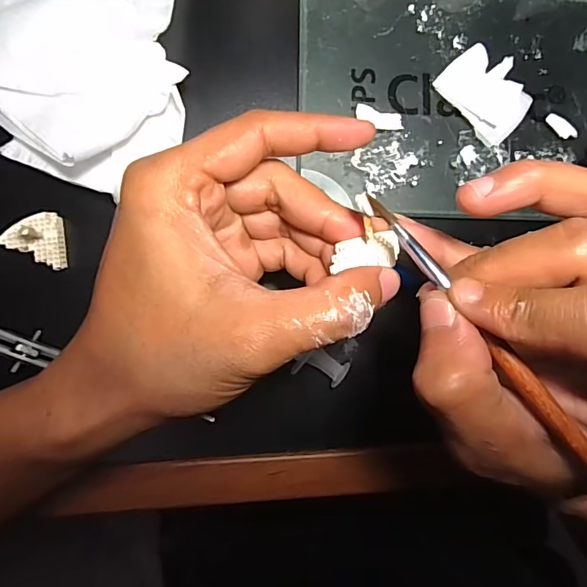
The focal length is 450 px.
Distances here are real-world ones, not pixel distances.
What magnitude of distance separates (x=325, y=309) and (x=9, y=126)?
0.196 metres

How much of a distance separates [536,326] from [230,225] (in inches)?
4.81

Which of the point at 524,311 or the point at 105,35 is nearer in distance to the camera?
the point at 524,311

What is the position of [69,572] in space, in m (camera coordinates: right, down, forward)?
(-0.452, 0.562, 1.068)

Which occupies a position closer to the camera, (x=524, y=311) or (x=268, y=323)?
(x=524, y=311)

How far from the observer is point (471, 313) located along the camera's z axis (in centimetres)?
13.7

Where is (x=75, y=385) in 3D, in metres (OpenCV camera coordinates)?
(-0.073, 0.030, 0.167)

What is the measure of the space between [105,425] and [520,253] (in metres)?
0.147

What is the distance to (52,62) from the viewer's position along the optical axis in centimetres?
23.0

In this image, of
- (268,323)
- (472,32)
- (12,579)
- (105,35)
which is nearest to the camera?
(268,323)

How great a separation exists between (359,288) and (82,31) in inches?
7.84

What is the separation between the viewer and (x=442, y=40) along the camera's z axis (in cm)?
25.2

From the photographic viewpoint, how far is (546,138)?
0.261m

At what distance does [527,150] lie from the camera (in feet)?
0.851

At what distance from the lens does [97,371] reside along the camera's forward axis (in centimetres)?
16.4

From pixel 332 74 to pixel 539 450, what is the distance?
21.8 cm

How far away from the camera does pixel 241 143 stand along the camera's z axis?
0.160 meters

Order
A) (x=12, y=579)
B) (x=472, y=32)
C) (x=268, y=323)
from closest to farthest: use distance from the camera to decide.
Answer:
1. (x=268, y=323)
2. (x=472, y=32)
3. (x=12, y=579)

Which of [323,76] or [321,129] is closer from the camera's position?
[321,129]

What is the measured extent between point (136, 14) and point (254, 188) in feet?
0.430

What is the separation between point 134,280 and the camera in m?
0.157

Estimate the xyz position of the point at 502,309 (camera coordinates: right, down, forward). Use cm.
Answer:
(6.2, 0.4, 13.1)

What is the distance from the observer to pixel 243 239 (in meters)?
0.198
